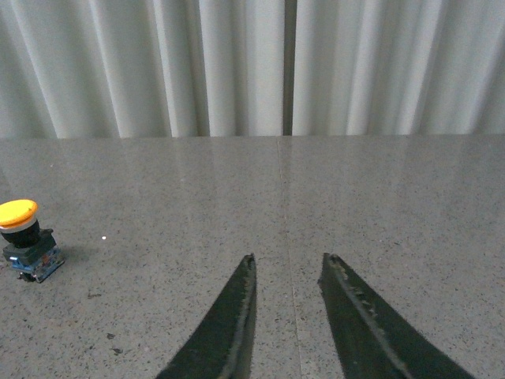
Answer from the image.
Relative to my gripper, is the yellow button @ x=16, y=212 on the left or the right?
Left
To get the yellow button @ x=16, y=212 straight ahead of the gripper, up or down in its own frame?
Down
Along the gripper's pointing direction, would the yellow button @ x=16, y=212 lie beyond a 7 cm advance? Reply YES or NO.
YES
